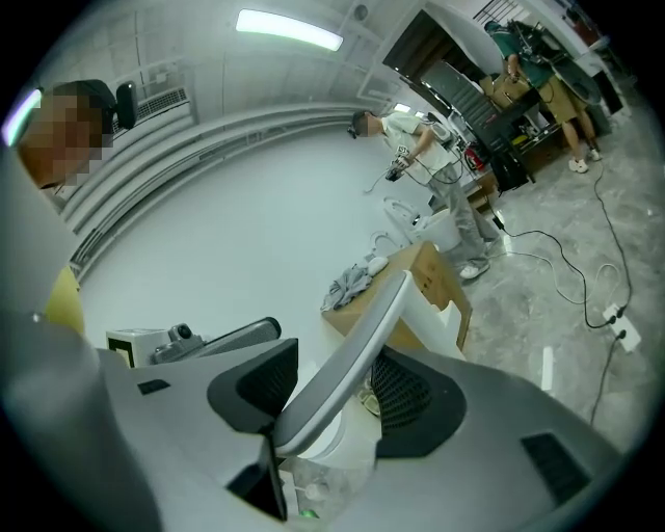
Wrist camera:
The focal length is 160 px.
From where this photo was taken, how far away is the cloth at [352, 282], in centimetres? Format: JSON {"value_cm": 104.3}
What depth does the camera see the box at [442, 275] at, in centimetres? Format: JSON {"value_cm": 76.8}
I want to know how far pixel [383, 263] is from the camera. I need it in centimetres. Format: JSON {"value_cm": 104.9}
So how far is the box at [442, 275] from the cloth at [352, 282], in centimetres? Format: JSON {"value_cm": 54.9}
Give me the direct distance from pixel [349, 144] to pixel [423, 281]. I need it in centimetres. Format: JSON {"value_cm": 256.2}
